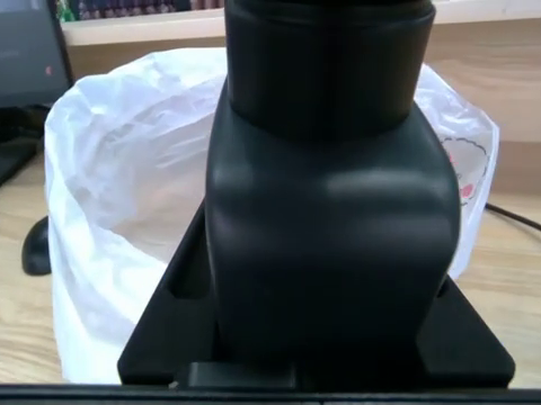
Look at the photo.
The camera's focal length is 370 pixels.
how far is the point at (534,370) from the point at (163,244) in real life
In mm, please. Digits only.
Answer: 300
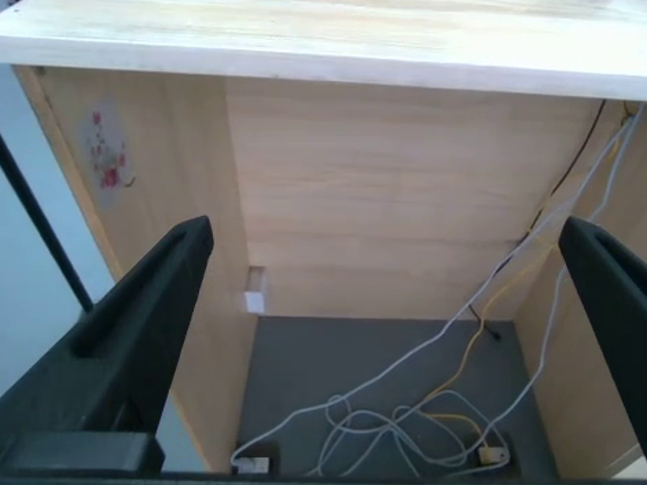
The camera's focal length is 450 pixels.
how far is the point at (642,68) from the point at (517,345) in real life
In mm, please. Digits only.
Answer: 1111
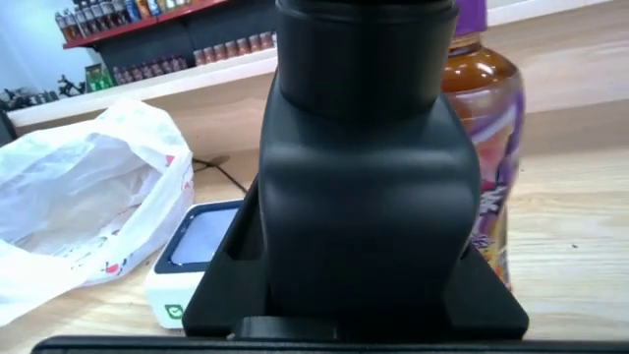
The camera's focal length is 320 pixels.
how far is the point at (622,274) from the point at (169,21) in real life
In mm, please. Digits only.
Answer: 2449
